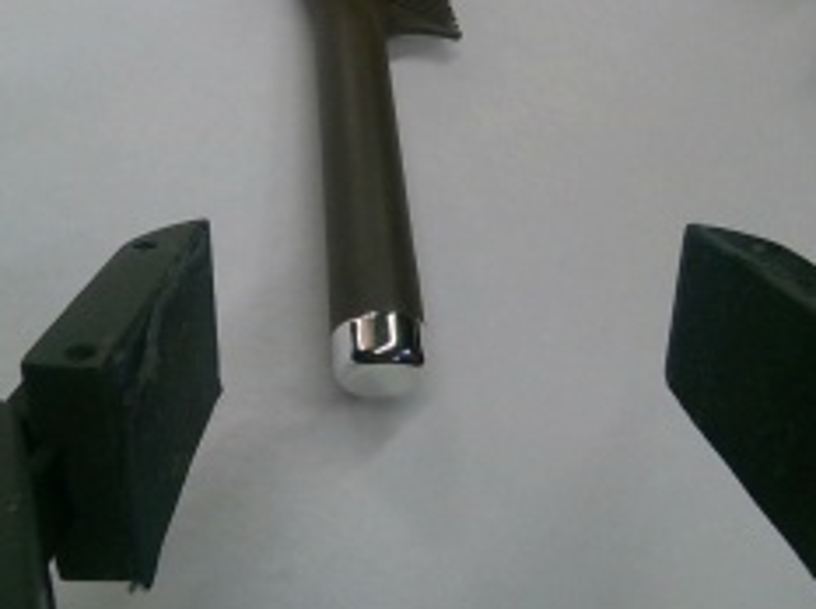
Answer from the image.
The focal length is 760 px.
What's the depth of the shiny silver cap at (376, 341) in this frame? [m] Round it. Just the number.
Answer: 0.15
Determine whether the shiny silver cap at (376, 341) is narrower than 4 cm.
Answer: Yes.
